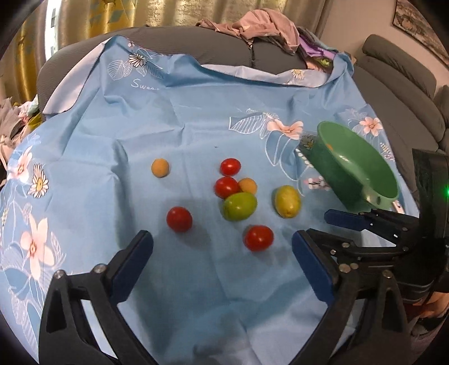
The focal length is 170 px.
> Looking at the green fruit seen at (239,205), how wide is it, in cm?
Approx. 4.1 centimeters
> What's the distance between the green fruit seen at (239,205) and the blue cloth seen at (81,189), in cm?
Approx. 20.6 centimeters
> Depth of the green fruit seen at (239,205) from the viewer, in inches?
Approx. 7.4 inches
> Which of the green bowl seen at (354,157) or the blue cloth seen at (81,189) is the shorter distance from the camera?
The blue cloth
